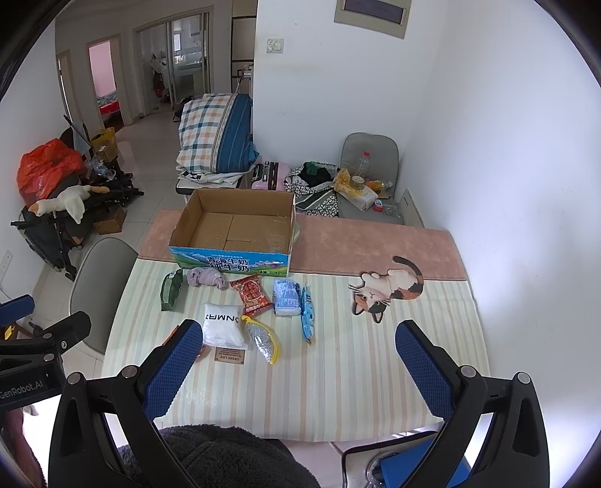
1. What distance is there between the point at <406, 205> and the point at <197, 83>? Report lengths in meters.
approx. 4.24 m
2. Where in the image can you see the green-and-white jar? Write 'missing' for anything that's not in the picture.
missing
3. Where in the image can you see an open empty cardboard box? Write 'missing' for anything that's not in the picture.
<235, 229>
